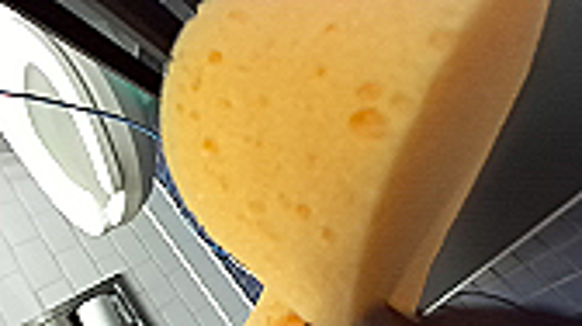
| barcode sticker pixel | Barcode sticker not visible |
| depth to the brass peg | Can't see any brass peg |
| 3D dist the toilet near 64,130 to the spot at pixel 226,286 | 74.8 centimeters |
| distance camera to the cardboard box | Can't see any cardboard box |
